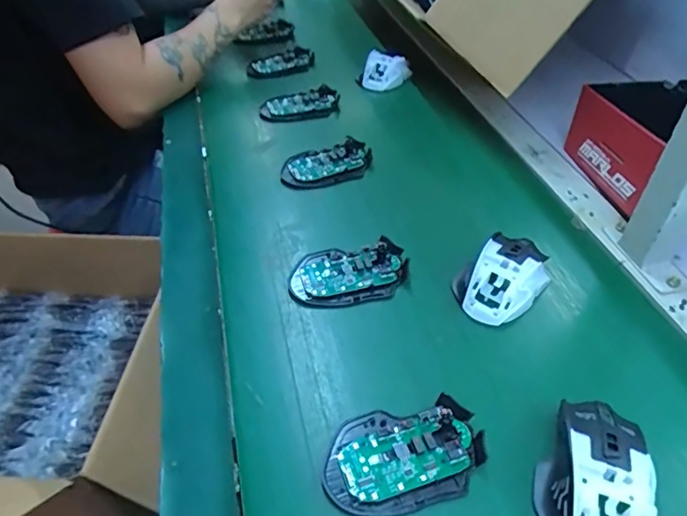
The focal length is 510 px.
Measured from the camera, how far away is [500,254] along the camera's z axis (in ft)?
1.56

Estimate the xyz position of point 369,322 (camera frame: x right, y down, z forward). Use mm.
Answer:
(24, 58, 461)

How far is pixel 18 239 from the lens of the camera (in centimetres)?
80.9

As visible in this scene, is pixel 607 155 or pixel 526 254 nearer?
pixel 526 254

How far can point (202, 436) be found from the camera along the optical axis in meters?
0.39

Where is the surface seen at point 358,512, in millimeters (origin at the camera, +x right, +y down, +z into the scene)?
(10, 170, 339)

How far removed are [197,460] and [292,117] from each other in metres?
0.49

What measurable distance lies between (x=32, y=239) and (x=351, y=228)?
1.822 ft

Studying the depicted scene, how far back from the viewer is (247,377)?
41.6cm

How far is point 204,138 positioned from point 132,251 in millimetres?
242

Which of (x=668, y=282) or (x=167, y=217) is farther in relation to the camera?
(x=167, y=217)

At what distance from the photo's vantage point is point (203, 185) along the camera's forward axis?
61.2 centimetres

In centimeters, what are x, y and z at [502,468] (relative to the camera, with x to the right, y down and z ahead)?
(11.4, 15.2, 36.5)

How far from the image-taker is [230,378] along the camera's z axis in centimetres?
42.0

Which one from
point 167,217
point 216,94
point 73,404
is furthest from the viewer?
point 216,94

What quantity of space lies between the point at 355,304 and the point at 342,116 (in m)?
0.34

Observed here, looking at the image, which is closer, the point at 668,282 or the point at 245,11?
the point at 668,282

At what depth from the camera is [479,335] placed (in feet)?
1.50

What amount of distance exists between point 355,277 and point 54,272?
640 millimetres

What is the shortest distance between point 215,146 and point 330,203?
0.20m

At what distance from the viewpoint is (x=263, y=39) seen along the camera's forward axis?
0.90 metres

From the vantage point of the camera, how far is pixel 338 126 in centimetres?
67.9

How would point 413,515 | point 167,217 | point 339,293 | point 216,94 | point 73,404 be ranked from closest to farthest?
point 413,515 → point 339,293 → point 167,217 → point 73,404 → point 216,94
